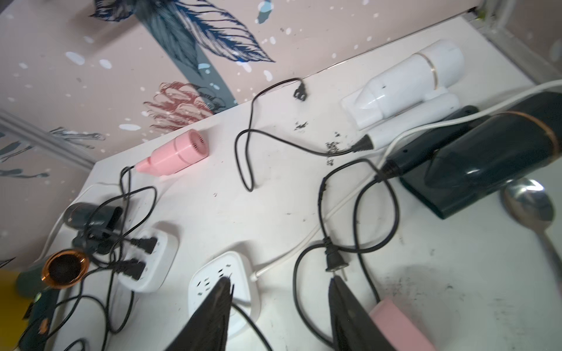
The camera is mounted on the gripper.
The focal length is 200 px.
I want to know how far the loose black plug near column 333, row 262 is from the camera. Use m.

0.250

I want to know how far pixel column 213, row 221 is from the camera. Use m.

0.379

I want to know how far pixel column 461, row 143 is from the camera. Use m.

0.218

I want to know how far pixel column 103, row 190 is from the camera. Use m.

0.603

I want to know how far pixel column 301, row 230 is from the camera. Use m.

0.304

I want to know how far pixel column 53, row 288 is from the camera. Use m.

0.414

